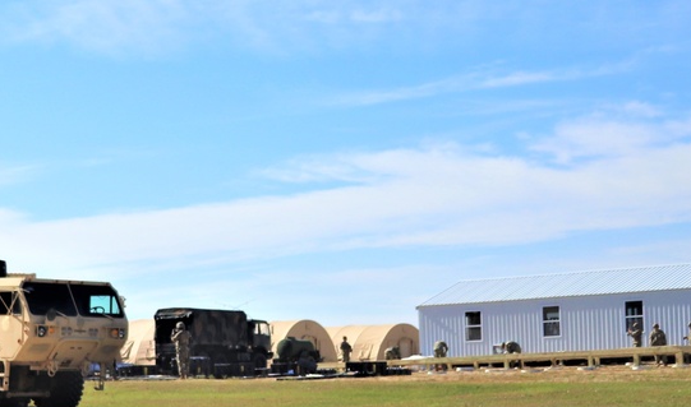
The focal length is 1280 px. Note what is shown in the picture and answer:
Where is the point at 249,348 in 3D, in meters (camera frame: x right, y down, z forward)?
(-3.83, 5.82, 51.01)

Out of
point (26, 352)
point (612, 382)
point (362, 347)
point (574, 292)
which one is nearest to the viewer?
point (26, 352)

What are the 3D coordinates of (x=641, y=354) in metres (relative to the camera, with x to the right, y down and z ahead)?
(8.65, 4.40, 37.45)

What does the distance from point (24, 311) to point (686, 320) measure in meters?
28.2

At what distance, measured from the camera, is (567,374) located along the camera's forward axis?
34119 millimetres

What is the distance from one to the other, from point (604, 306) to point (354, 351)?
25.9 m

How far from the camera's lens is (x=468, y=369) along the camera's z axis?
144 feet

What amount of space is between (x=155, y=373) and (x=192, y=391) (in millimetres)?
15623

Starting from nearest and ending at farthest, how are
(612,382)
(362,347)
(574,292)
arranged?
(612,382) < (574,292) < (362,347)

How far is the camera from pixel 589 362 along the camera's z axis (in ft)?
130

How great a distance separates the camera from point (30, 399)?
92.3ft

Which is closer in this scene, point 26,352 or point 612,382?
point 26,352

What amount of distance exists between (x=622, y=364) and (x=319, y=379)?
9.74 metres

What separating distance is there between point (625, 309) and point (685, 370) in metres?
14.8

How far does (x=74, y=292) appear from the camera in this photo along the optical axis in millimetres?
25475

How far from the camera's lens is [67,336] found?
2481cm

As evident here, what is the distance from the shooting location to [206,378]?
46.5 metres

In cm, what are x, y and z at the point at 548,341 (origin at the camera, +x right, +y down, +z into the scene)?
(775, 527, 4891)

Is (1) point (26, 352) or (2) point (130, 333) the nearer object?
(1) point (26, 352)

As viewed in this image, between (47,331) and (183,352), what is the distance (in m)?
24.1

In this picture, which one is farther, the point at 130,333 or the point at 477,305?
the point at 130,333

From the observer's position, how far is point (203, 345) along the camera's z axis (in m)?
49.5

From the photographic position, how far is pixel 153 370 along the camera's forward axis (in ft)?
166
